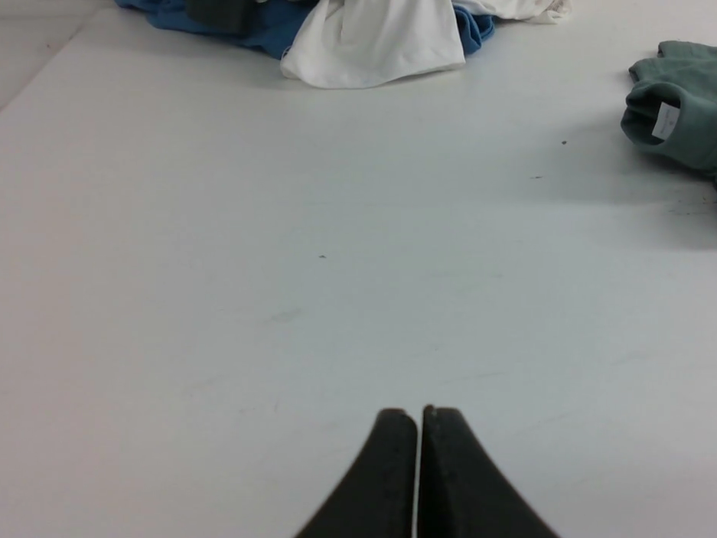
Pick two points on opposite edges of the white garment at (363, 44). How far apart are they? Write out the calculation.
True size ≈ 13.0 cm
Edge pixels: (293, 44), (461, 44)
Size in the image = 461 − 293 = 168 px
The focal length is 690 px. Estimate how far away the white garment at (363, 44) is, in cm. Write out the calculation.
Distance = focal length × true size ÷ size in the image = 690 × 13.0 ÷ 168 = 53.4 cm
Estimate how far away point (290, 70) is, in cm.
53.5
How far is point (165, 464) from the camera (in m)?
0.274
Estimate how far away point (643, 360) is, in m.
0.302
